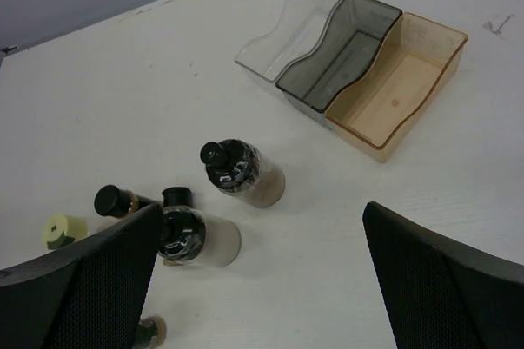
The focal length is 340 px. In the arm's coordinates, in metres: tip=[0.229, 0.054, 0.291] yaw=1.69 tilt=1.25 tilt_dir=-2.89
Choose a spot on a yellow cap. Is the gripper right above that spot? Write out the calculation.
Yellow cap: at (62, 230)
Where the gripper would land: (357, 252)
Offset right in the image ≈ -0.348 m
Offset up in the image ≈ 0.030 m
Image right, in the arm's axes = (cos(yaw), sin(yaw)) = (cos(1.69), sin(1.69)) = (-0.119, 0.993)
Image up, in the arm's axes = (-sin(yaw), cos(yaw)) = (-0.993, -0.119)
Move = offset right × image right + offset up × image up = -0.348 × (-0.119, 0.993) + 0.030 × (-0.993, -0.119) = (0.012, -0.349) m
Target = tip + move = (0.229, 0.054) + (0.012, -0.349) = (0.241, -0.295) m
Distance to move = √(0.012² + (-0.349)²) = 0.349 m
Lined up (within 0.02 m)? 0.349 ≥ 0.02, so no
